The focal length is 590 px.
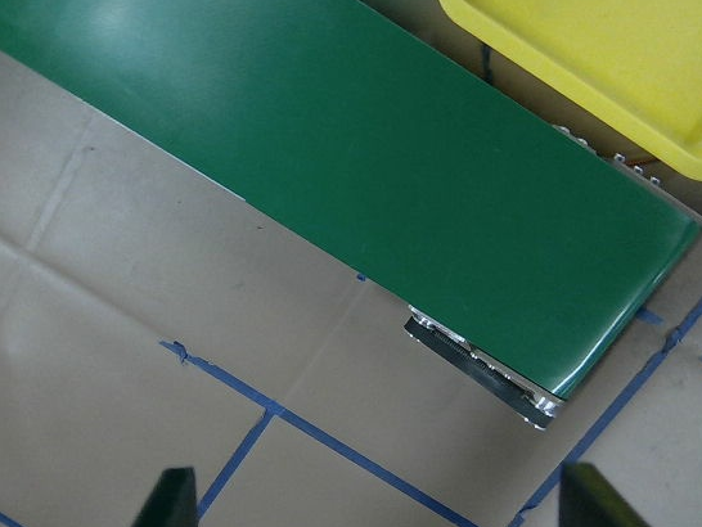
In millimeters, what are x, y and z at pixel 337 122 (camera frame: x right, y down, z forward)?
(-9, -93, 390)

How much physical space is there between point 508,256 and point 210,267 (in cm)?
23.9

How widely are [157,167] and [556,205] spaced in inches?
11.93

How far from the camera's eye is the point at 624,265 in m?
0.406

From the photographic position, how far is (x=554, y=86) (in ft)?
1.391

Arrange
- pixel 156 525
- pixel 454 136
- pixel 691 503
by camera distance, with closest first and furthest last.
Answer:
pixel 156 525 < pixel 454 136 < pixel 691 503

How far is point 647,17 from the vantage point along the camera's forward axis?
0.432 meters

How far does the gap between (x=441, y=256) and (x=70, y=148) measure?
0.307m

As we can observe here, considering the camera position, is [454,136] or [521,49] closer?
[454,136]

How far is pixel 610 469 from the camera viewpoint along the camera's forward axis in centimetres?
52.2

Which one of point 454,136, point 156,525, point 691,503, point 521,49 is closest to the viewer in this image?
point 156,525

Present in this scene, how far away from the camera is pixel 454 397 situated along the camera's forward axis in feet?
1.678

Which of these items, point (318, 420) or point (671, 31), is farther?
point (318, 420)

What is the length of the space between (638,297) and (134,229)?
1.266 feet

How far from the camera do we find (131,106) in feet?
1.280

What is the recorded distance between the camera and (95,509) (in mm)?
551

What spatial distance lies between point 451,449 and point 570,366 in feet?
0.488

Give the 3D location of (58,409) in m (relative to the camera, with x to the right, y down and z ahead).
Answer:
(-0.263, 0.131, 0.528)

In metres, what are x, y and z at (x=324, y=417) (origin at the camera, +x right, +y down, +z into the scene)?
(-0.023, 0.134, 0.520)

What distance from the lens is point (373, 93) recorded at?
1.263ft

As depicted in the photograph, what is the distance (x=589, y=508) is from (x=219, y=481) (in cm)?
46.6

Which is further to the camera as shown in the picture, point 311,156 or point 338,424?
point 338,424

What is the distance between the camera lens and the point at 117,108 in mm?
391
